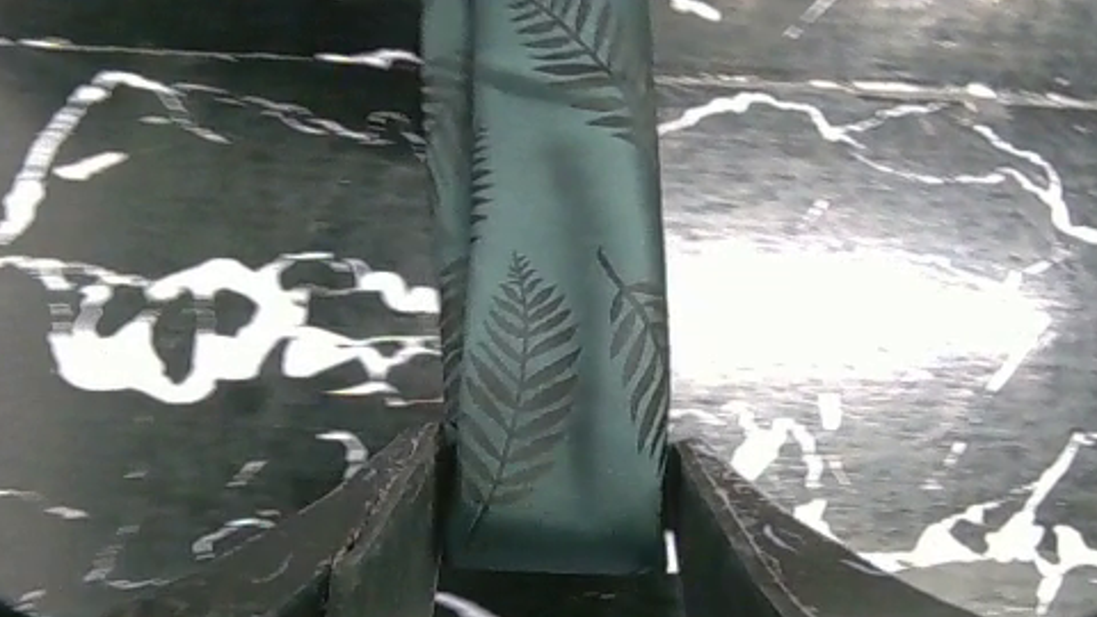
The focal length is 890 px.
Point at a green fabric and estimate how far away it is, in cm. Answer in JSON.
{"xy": [538, 37], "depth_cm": 14.5}
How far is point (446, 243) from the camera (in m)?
0.152
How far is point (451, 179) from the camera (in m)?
0.150
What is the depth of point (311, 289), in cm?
16.0
